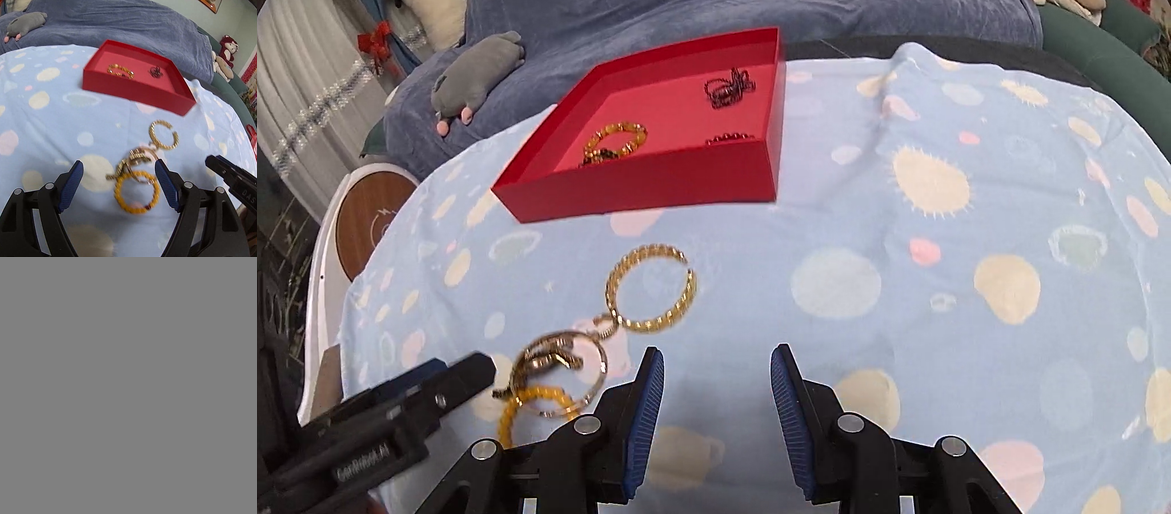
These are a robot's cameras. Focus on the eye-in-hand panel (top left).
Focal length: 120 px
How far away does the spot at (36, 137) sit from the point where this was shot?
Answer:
0.142 metres
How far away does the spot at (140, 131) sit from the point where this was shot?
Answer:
0.208 metres
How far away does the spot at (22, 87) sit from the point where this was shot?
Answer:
0.179 metres
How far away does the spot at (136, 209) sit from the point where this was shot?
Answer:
0.131 metres
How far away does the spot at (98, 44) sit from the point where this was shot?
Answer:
0.669 metres
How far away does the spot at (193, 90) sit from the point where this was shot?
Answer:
0.385 metres
